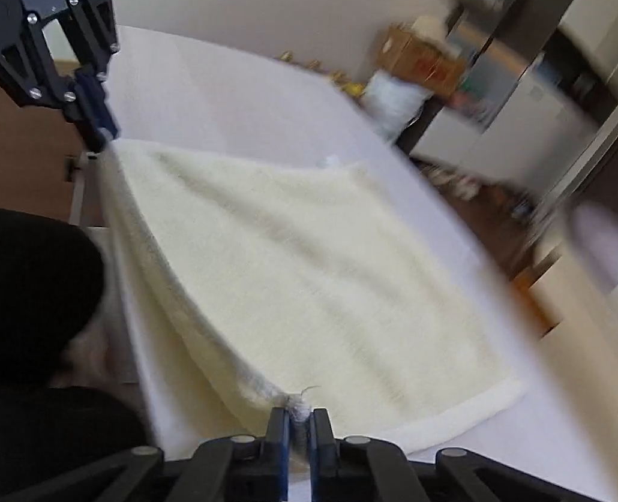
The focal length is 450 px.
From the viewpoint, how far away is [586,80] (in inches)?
106.96

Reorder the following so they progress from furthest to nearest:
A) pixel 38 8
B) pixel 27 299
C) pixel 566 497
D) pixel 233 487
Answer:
pixel 27 299 → pixel 38 8 → pixel 233 487 → pixel 566 497

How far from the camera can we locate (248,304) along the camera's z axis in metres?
0.226

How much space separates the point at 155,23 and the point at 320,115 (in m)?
1.571

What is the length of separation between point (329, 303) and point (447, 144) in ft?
7.790

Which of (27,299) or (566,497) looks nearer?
(566,497)

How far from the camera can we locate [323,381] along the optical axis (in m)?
0.208

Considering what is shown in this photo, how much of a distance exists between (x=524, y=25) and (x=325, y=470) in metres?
2.786

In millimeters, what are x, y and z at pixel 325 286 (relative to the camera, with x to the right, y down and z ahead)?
(10, 21, 271)

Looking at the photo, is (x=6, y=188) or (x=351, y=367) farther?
(x=6, y=188)

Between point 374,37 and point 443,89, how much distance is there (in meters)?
0.438

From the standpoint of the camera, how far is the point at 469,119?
7.630ft

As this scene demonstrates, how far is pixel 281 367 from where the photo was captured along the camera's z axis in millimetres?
198

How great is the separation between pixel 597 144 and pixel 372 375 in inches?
138.52

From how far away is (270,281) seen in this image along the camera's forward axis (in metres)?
0.249

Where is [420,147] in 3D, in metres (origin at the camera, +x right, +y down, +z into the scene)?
(0.612, -0.580, 2.374)

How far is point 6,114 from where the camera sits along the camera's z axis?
1340 mm

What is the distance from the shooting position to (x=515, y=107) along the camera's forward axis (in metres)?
2.364

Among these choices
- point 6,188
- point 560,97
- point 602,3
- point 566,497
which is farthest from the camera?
point 560,97

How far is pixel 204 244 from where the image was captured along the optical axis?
0.248 metres

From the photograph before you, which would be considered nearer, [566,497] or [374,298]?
[566,497]

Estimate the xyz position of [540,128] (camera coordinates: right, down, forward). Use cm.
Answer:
(149.9, -84.6, 257.3)

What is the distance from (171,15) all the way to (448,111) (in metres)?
1.453
